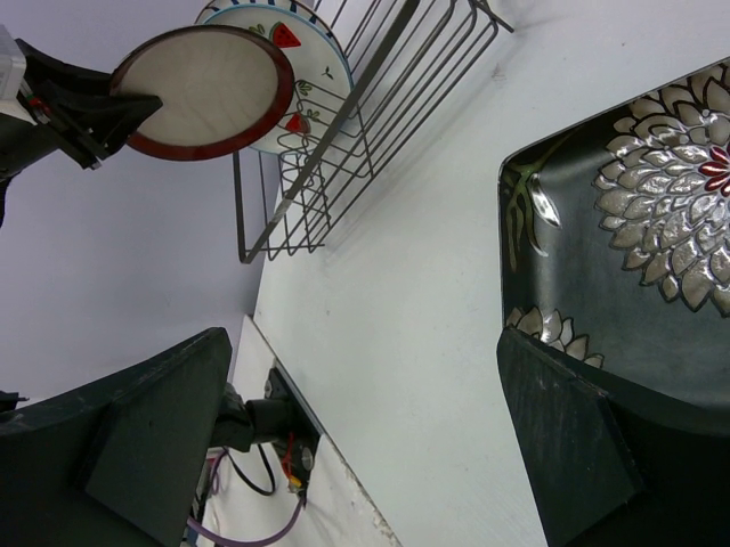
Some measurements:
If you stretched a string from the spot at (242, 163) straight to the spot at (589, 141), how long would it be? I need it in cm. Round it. 64 cm.
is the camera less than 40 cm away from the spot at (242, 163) No.
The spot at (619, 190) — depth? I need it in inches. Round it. 11 in.
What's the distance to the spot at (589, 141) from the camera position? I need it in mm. 279 mm.
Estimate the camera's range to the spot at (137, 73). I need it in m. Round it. 0.44 m.
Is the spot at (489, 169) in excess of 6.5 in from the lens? Yes.
